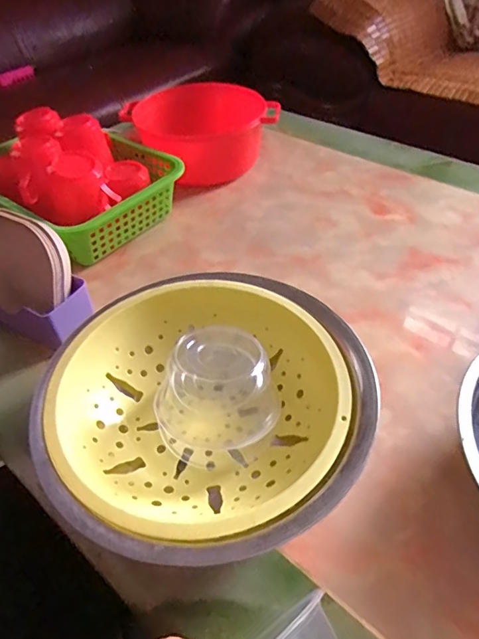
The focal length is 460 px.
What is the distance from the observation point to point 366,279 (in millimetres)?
583

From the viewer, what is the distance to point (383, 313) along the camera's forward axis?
0.542 meters

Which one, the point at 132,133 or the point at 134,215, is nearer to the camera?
the point at 134,215

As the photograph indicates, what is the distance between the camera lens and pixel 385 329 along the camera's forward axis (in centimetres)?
52.5

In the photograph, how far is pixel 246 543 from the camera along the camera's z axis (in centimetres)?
30.6

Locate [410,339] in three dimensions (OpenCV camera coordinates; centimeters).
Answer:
(19.0, 2.2, 51.0)

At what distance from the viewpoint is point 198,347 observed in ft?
1.361

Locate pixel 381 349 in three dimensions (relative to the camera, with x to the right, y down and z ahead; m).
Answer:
(0.155, 0.033, 0.505)

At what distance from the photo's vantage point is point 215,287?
485mm

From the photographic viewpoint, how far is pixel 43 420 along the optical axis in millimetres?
370

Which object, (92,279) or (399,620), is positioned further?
(92,279)

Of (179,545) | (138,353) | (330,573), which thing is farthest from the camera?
(138,353)

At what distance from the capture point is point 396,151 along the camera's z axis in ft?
2.680

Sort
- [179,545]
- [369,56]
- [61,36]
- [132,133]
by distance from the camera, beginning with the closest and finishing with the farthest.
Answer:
[179,545]
[132,133]
[369,56]
[61,36]

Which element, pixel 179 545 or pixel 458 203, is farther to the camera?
pixel 458 203

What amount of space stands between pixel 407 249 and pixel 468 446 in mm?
337

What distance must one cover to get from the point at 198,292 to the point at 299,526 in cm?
25.7

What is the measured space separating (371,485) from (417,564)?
0.066m

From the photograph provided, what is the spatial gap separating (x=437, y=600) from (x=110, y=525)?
24.2 cm

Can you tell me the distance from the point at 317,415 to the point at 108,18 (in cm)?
197.6

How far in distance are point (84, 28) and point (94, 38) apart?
47 mm

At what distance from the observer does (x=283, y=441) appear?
0.421 m

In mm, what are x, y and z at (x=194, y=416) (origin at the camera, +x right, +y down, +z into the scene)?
(-44, 94, 447)
